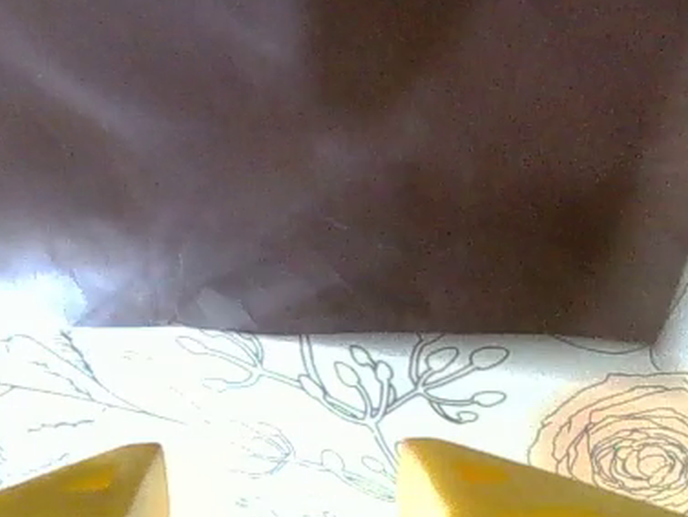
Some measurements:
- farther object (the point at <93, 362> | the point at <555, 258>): the point at <93, 362>
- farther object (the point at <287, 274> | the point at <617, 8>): the point at <287, 274>
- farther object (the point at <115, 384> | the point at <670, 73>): the point at <115, 384>
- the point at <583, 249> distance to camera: 11 centimeters
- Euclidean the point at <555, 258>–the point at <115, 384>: 8 centimeters
